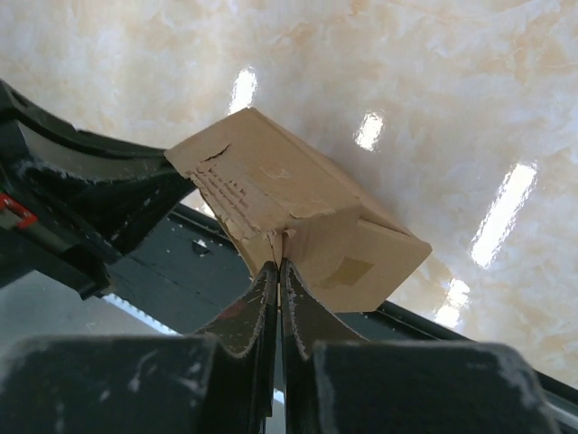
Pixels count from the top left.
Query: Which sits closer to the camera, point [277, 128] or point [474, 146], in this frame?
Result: Point [277, 128]
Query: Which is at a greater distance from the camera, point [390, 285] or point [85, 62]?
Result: Point [85, 62]
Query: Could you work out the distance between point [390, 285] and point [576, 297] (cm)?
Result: Roughly 14.8 centimeters
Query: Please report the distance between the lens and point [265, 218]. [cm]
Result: Roughly 13.7 centimeters
